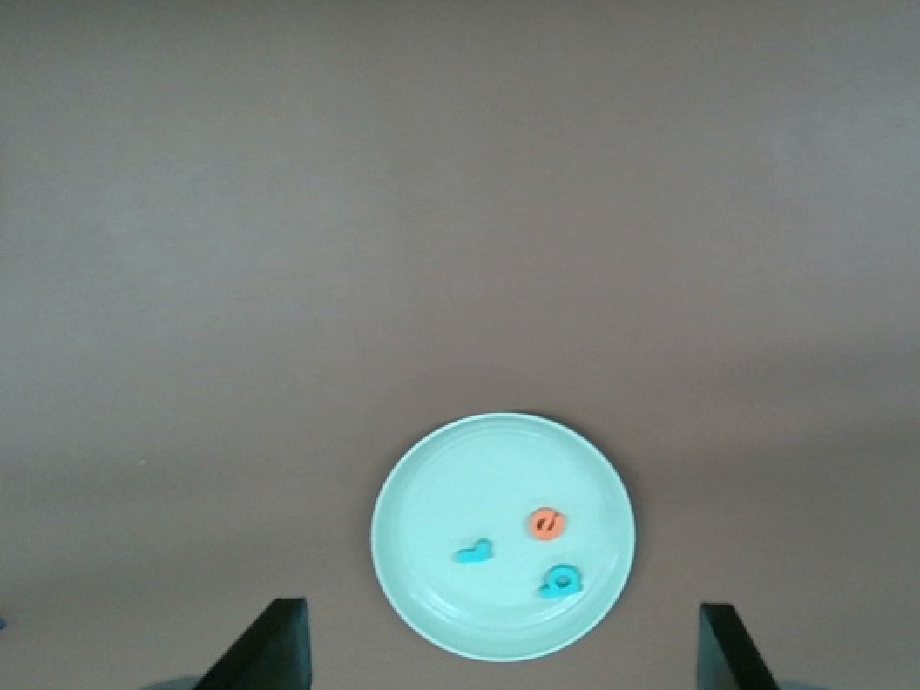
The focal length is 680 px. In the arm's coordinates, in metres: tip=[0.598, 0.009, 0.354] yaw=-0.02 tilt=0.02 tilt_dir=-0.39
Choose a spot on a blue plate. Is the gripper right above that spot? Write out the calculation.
Blue plate: pixel (502, 520)
Where the gripper would land: (527, 395)
Error right in the image ≈ -0.021 m
Error up in the image ≈ -0.097 m
Image right, in the arm's axes = (cos(yaw), sin(yaw)) = (cos(-0.02), sin(-0.02)) = (1.000, -0.020)
Image up, in the arm's axes = (-sin(yaw), cos(yaw)) = (0.020, 1.000)
Move = error right × image right + error up × image up = -0.021 × (1.000, -0.020) + (-0.097) × (0.020, 1.000) = (-0.023, -0.097) m
New position = tip + move = (0.598, 0.009) + (-0.023, -0.097) = (0.575, -0.088) m
Length of the move = √((-0.023)² + (-0.097)²) = 0.100 m
Lined up (within 0.02 m)? 0.100 ≥ 0.02, so no
